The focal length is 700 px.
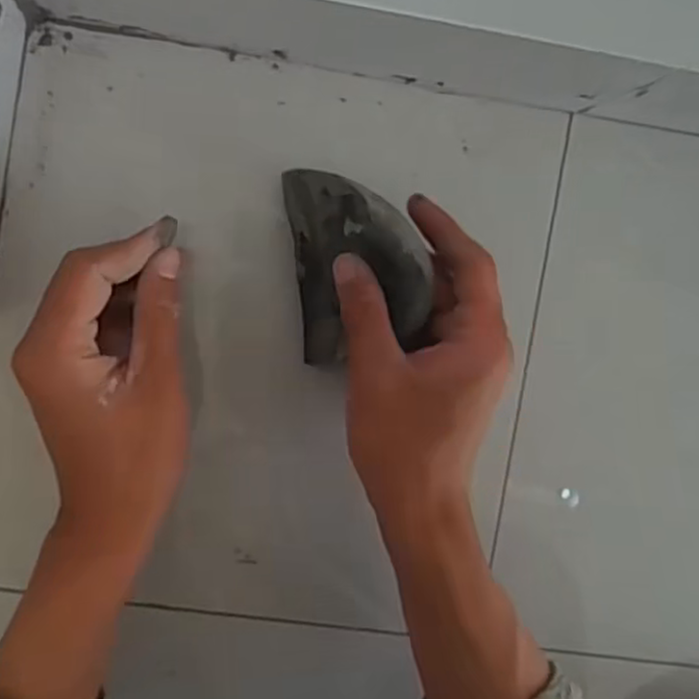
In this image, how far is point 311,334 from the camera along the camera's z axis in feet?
1.21

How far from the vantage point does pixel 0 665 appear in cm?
29.9

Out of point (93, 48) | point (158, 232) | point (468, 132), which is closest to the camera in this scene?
point (158, 232)

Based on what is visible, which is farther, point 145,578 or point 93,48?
point 145,578

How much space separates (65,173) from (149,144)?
4.6 centimetres

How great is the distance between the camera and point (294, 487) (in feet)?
1.30

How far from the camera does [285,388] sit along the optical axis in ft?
1.28

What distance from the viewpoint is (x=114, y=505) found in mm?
302

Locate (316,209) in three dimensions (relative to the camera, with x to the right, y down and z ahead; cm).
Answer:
(-1.8, -7.4, 34.5)

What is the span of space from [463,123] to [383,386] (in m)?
0.16

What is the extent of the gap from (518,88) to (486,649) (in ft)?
0.89

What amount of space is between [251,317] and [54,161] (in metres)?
0.13

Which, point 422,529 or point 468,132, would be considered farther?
point 468,132

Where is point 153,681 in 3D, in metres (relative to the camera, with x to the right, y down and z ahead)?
(-0.128, 0.207, 0.462)

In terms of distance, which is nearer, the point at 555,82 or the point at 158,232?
the point at 158,232

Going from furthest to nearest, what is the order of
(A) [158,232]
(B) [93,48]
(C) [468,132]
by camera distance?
(C) [468,132] > (B) [93,48] > (A) [158,232]

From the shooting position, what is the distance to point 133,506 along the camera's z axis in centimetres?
30.5

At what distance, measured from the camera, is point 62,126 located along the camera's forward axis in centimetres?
34.5

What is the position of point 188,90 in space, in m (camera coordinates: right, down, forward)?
(-0.086, -0.140, 0.353)

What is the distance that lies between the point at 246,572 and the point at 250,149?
232 mm

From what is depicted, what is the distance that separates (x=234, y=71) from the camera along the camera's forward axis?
0.35m

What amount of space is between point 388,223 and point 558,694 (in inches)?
8.64

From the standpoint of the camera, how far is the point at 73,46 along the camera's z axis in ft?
1.11
